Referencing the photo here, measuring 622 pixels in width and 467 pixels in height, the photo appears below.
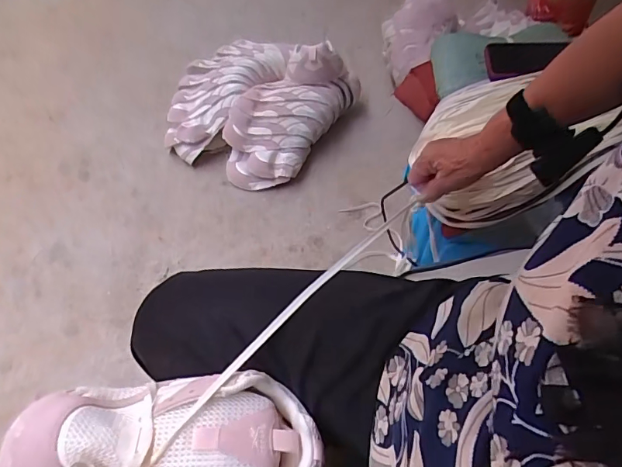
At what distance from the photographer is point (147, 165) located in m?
1.134

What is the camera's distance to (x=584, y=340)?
8.24 inches

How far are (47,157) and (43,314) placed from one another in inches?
16.58

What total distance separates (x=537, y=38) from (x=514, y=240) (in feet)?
1.110

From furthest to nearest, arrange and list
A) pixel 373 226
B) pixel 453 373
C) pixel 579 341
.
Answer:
1. pixel 373 226
2. pixel 453 373
3. pixel 579 341

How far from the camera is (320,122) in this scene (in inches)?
41.72

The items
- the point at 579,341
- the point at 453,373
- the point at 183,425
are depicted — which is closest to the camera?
the point at 579,341

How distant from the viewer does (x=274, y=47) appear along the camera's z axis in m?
1.188

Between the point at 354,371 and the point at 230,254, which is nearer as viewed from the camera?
the point at 354,371

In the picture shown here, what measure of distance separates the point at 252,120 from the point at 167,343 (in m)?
0.718

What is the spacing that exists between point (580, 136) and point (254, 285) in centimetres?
35.8

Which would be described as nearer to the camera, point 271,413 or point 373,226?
point 271,413

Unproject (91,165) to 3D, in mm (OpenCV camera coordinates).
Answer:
(-539, -166, 1110)

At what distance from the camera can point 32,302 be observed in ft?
2.931

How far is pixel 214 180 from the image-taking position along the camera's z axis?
1078 mm

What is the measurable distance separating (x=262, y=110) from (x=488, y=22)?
26.67 inches

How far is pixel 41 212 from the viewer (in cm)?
102.2

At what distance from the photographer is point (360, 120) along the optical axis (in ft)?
3.974

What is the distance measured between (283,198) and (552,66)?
0.698 metres

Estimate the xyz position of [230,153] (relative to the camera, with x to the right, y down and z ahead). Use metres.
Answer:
(-0.190, -0.188, 1.071)

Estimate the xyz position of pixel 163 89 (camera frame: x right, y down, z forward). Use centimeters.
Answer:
(-40.4, -39.3, 123.7)

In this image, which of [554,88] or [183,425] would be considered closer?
[183,425]

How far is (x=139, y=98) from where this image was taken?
4.034ft
